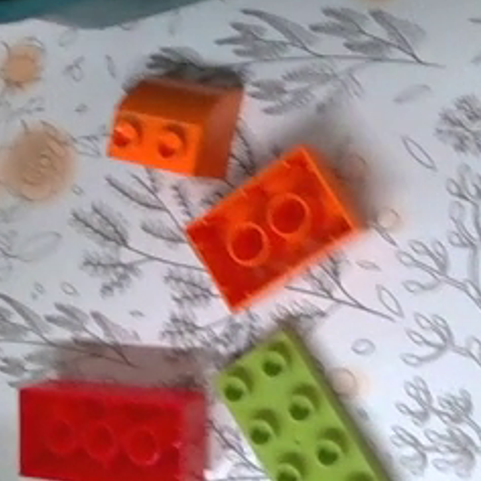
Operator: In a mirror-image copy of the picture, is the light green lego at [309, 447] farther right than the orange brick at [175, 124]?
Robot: no
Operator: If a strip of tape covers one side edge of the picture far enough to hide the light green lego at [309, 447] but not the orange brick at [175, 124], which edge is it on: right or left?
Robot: right
